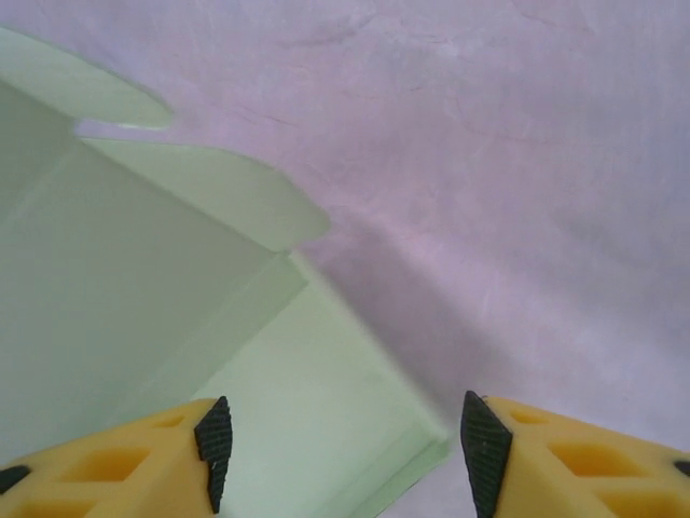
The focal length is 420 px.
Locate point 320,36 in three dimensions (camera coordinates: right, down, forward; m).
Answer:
(-0.012, -0.136, 0.255)

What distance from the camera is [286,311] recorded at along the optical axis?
22.5cm

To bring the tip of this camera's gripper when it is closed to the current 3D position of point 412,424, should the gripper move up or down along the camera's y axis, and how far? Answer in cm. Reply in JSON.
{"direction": "down", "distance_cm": 4.1}

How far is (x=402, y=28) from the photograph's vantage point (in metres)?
0.240

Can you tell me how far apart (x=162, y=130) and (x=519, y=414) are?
10.71 inches

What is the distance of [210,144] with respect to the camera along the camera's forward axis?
0.262 metres

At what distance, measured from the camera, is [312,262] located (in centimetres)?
22.7

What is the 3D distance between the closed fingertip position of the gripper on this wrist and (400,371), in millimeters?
114

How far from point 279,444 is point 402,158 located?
0.524 ft

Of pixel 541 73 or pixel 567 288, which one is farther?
pixel 541 73

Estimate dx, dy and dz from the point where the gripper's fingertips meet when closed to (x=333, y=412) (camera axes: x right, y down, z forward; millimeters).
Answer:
(-5, 39, 114)

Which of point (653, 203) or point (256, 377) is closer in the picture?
point (653, 203)

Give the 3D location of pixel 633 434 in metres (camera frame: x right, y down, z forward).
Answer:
(0.120, 0.071, 0.171)

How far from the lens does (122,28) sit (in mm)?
307

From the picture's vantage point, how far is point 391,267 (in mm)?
214

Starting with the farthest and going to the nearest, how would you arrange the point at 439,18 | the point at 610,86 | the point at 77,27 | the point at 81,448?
the point at 77,27
the point at 439,18
the point at 610,86
the point at 81,448

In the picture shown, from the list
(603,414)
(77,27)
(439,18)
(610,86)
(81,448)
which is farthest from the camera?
(77,27)

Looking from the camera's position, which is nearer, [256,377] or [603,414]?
[603,414]

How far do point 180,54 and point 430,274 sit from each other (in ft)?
0.739

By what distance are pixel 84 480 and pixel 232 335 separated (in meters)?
0.155

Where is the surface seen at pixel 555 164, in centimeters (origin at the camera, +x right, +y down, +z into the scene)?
(10.3, -4.6, 20.1)

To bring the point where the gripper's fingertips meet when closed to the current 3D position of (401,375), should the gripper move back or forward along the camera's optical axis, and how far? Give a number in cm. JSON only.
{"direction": "forward", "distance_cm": 10.9}

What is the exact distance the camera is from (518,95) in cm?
21.3

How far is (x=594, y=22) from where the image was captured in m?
0.210

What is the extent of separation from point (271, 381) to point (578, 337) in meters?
0.147

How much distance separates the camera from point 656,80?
0.197m

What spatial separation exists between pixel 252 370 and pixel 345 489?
0.074 metres
